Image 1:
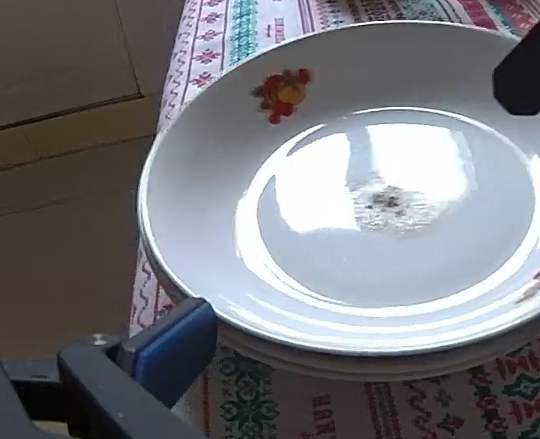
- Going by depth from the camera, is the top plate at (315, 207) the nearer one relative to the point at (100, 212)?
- Yes
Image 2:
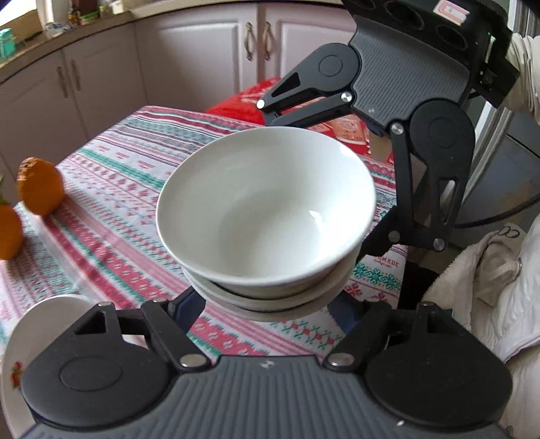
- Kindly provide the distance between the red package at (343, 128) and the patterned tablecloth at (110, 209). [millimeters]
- 437 millimetres
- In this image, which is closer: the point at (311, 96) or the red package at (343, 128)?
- The point at (311, 96)
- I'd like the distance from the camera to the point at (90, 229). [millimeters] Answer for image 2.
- 265 millimetres
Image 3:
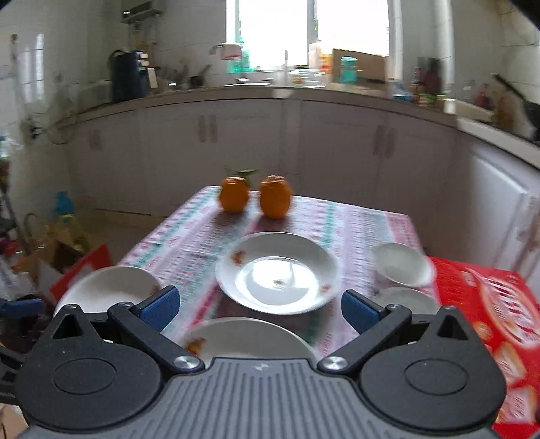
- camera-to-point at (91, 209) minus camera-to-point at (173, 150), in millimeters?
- 349 millimetres
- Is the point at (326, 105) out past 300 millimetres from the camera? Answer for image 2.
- No
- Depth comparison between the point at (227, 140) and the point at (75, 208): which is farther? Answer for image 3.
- The point at (75, 208)
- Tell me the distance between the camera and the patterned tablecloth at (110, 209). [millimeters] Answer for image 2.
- 288 millimetres
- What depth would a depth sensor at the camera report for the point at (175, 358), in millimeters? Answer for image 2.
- 60 millimetres
